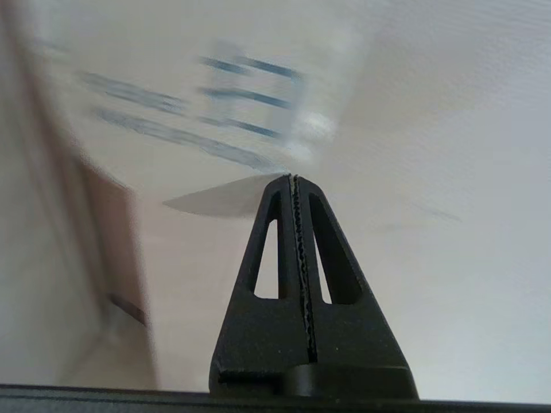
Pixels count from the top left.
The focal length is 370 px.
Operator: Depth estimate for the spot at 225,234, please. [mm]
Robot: 256 millimetres.
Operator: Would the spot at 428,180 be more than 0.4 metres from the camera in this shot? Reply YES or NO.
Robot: NO.
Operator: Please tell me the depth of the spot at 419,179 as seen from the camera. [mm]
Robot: 184 millimetres.
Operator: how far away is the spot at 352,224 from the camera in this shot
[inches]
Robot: 8.5 inches.
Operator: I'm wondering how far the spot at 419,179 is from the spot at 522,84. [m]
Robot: 0.057 metres.
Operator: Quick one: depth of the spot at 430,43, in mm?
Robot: 145 millimetres.
